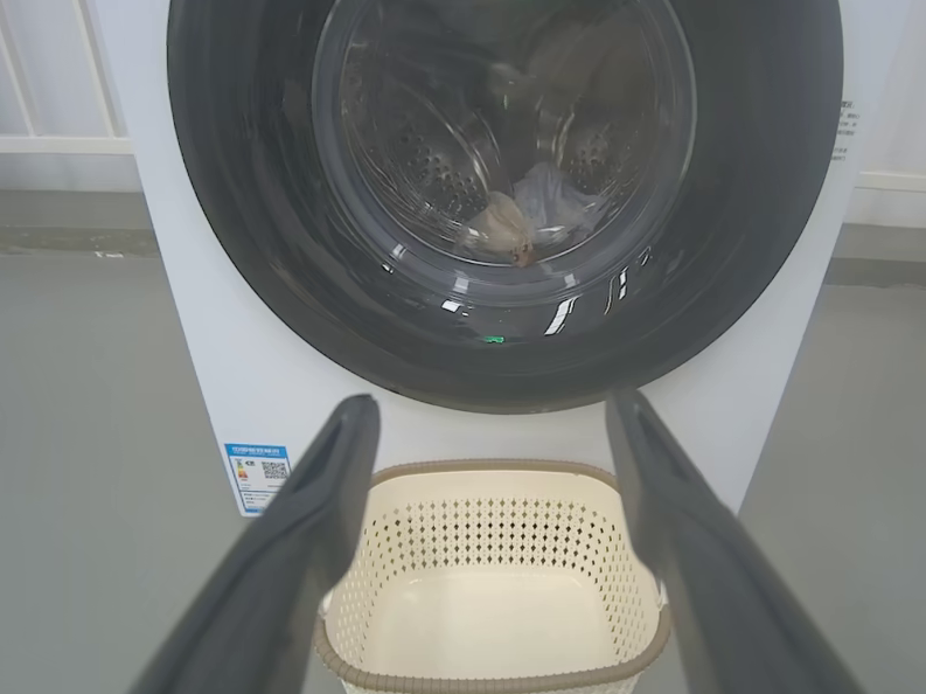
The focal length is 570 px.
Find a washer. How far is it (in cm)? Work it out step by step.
Position in the image: (620, 63)
Edge pixels: (148, 205), (844, 205)
Apparent size = 844 - 148 = 696 px
Actual size ≈ 57.1 cm
Distance = focal length * actual size / apparent size = 570 * 57.1 / 696 = 46.8 cm
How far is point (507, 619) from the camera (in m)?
0.562
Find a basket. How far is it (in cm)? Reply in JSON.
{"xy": [495, 616], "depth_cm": 56.6}
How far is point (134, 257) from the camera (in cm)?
122.1
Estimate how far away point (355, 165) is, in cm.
47.6
